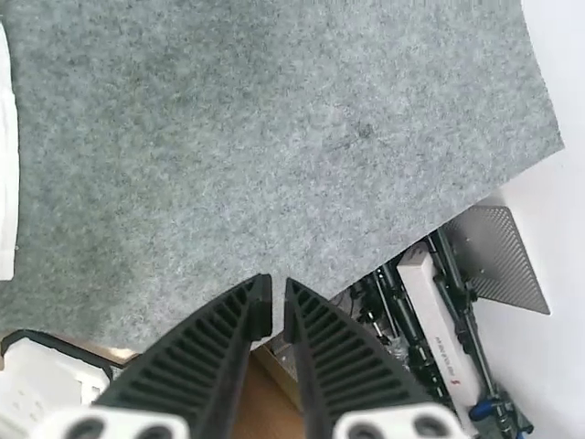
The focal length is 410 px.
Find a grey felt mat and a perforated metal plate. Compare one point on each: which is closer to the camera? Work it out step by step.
Grey felt mat: pixel (275, 136), depth: about 29.0 cm
Perforated metal plate: pixel (497, 255), depth: about 96.0 cm
Compare the depths: 29.0 < 96.0
Closer to the camera: grey felt mat
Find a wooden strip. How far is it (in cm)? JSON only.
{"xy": [275, 388], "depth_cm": 43.5}
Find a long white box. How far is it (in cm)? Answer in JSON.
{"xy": [438, 321], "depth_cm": 110.2}
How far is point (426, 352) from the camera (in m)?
1.180
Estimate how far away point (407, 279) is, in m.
1.096
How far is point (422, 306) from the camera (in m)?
1.113
